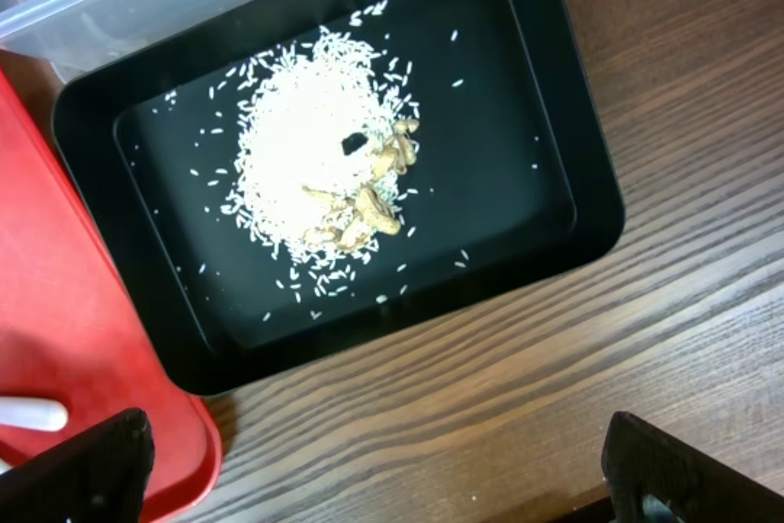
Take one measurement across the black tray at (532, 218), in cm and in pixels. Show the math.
Actual size ≈ 27.1 cm
Edge pixels: (107, 243), (583, 74)
Apparent size = √((583 - 107)² + (243 - 74)²) = 505 px
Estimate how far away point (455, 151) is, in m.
0.279
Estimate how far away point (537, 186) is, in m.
0.282
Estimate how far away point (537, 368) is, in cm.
30.3
